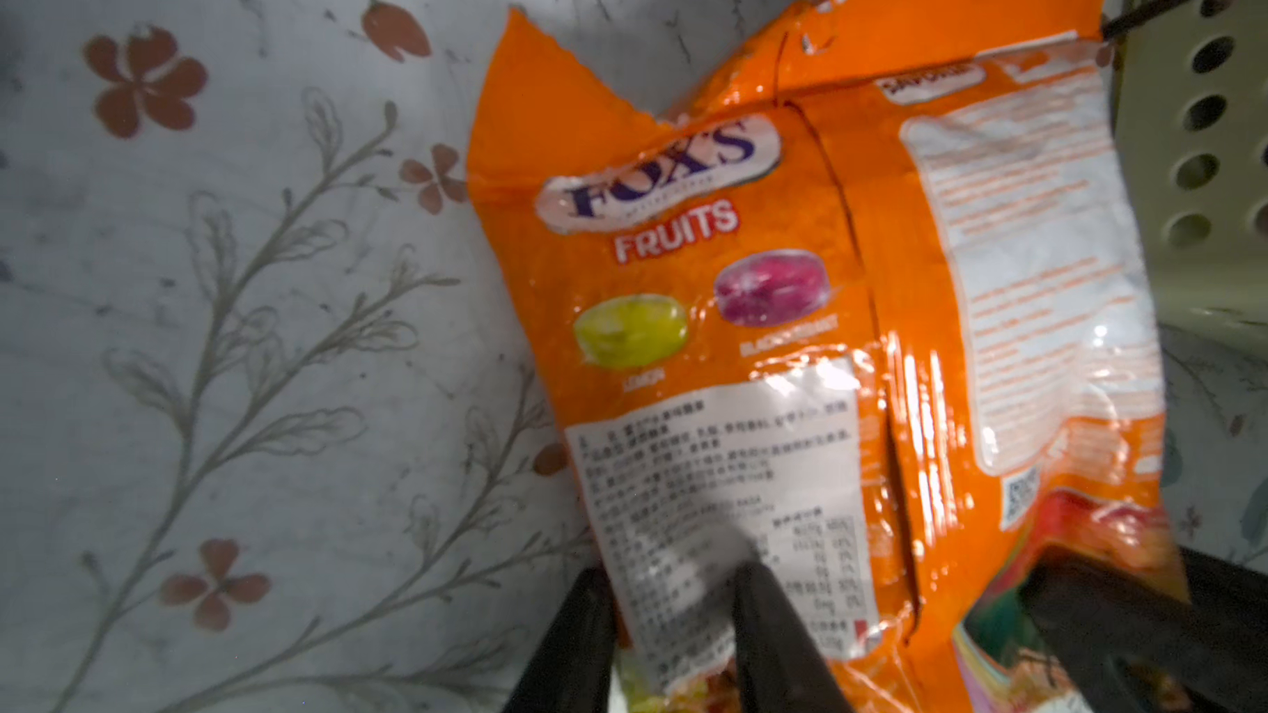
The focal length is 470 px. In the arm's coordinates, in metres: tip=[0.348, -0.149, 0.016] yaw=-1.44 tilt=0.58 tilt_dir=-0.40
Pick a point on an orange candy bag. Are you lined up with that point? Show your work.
Orange candy bag: pixel (828, 280)
Going straight down, the gripper lands at: (668, 589)
Offset right in the image ≈ 0.018 m
Offset up in the image ≈ 0.056 m
Image right, in the arm's axes = (cos(yaw), sin(yaw)) = (cos(-1.44), sin(-1.44)) = (0.130, -0.991)
Image up, in the arm's axes = (-sin(yaw), cos(yaw)) = (0.991, 0.130)
Move = offset right * image right + offset up * image up = 0.018 * (0.130, -0.991) + 0.056 * (0.991, 0.130) = (0.058, -0.011) m
Target = tip + move = (0.348, -0.149) + (0.058, -0.011) = (0.406, -0.160) m
Distance to move = sqrt(0.058^2 + (-0.011)^2) = 0.059 m
Lined up (within 0.02 m)? 0.059 >= 0.02, so no
